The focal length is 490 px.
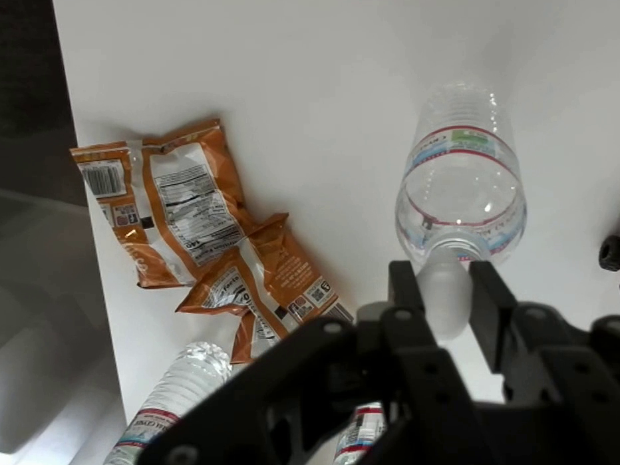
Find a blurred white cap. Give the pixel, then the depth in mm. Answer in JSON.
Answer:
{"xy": [446, 301], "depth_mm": 161}

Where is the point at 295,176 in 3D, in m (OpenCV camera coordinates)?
(-0.012, -0.047, 0.413)

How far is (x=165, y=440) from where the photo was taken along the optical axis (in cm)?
8.8

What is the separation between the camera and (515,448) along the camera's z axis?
0.268ft

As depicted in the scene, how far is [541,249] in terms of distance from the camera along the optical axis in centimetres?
38.6

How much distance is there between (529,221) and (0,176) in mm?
1616

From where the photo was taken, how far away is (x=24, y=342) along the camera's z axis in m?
0.85

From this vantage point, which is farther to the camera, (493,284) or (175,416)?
(175,416)

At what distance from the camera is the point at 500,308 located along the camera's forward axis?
0.13 m

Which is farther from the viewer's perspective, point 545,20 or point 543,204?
point 543,204

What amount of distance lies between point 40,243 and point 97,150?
1081mm

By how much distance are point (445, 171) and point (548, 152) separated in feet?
0.56

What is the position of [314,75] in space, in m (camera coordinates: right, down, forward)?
(0.004, -0.117, 0.366)

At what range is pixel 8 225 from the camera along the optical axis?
1423mm

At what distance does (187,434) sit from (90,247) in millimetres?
1373

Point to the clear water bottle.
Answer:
(460, 189)

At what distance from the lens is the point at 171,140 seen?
0.41 meters

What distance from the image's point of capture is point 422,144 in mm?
257

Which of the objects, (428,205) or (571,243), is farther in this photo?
(571,243)
